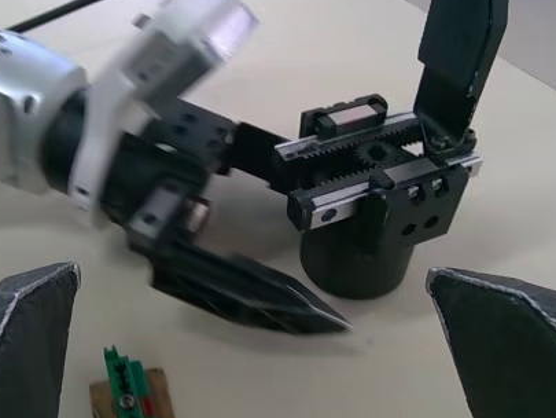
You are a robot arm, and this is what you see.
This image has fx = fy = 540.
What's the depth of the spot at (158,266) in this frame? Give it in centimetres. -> 18.9 centimetres.
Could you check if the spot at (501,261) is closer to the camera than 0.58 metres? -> Yes.
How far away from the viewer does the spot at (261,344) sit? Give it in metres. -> 0.209 metres.
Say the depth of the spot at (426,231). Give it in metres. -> 0.200 metres.
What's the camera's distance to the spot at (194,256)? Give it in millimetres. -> 190 millimetres.
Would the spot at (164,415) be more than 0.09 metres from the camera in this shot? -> Yes.
